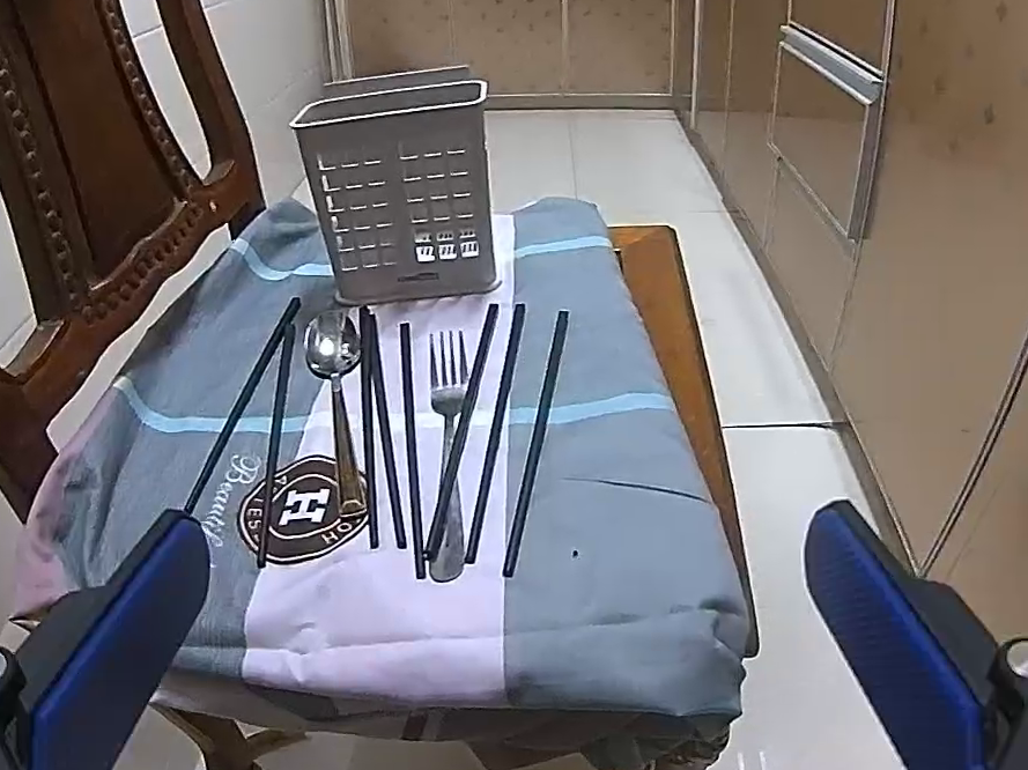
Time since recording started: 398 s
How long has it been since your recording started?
398 seconds

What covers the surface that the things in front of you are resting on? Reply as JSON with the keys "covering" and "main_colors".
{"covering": "cloth", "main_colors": ["grey-blue", "pale pink"]}

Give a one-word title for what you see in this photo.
Cutlery

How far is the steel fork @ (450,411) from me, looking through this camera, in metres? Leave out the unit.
0.444

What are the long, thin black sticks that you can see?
They look like black chopsticks.

